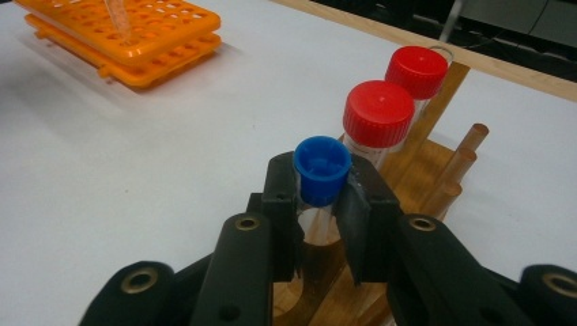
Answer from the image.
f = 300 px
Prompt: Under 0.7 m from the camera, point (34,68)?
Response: yes

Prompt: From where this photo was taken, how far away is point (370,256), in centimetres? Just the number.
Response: 7.7

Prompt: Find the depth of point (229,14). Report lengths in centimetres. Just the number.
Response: 45.2

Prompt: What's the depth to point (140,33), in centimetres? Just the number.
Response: 29.8

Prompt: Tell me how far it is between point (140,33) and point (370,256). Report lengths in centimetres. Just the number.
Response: 32.0

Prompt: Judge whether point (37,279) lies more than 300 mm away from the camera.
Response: no

